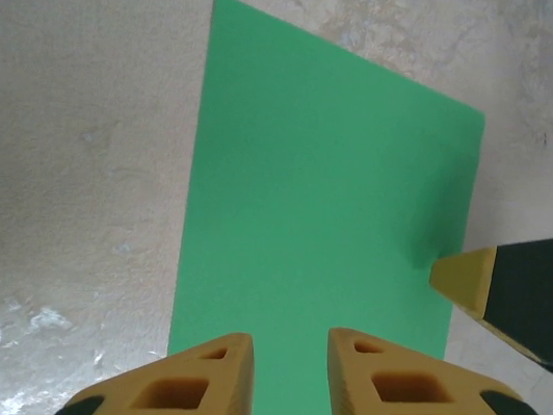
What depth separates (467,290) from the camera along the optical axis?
20.2 cm

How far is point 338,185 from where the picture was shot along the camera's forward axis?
0.185m

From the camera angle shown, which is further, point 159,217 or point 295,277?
point 295,277

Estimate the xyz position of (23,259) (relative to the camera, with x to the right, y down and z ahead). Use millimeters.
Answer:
(-71, 15, 114)

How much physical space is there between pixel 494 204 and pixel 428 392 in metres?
0.249

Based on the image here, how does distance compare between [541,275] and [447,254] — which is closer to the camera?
[541,275]

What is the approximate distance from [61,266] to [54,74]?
0.055 meters

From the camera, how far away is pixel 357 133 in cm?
18.7

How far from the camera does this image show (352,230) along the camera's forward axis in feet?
0.639

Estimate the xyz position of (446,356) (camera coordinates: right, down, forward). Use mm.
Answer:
(114, 99, 269)

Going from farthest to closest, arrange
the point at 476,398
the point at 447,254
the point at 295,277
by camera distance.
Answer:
the point at 447,254, the point at 295,277, the point at 476,398

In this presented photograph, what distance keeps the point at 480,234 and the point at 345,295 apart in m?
0.133

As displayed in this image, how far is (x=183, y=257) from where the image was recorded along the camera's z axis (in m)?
0.144

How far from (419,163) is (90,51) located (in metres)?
0.169

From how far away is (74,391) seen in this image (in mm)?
128

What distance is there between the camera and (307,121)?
168mm

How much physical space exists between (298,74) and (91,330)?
0.119 meters

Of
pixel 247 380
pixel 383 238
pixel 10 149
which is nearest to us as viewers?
pixel 247 380

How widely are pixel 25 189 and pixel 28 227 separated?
0.011 m

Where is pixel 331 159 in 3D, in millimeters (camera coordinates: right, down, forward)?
(24, -21, 180)

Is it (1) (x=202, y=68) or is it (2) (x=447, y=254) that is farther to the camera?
(2) (x=447, y=254)

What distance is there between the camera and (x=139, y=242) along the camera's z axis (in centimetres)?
13.3

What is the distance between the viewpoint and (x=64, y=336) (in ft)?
0.406
